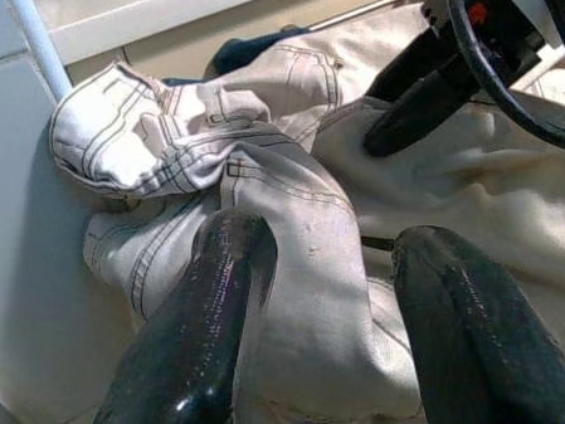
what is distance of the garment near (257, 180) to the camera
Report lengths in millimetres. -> 263 mm
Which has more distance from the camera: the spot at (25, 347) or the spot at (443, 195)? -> The spot at (25, 347)
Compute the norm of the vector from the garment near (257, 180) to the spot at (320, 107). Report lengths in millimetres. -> 123 mm
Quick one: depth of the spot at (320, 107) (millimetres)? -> 364 mm
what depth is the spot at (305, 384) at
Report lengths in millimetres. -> 235 mm
